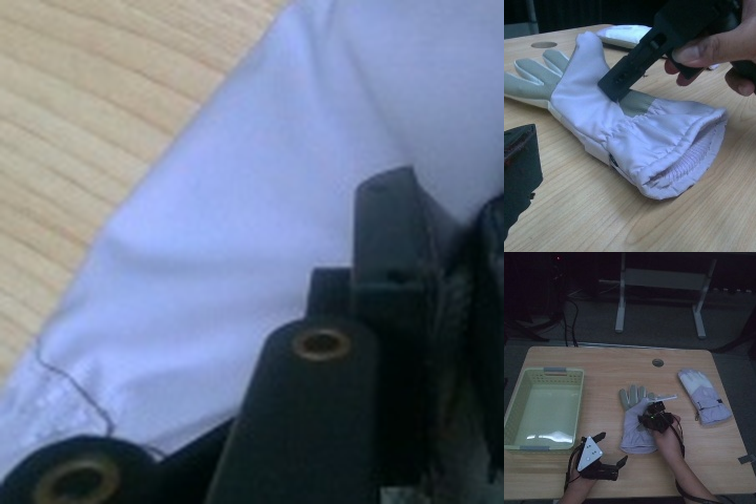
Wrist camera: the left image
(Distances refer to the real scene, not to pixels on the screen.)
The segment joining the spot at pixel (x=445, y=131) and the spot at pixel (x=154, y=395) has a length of 0.049 m.
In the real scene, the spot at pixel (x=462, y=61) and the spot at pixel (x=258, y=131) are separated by 0.029 m, point to point.
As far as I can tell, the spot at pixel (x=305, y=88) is 0.093 m from the camera.
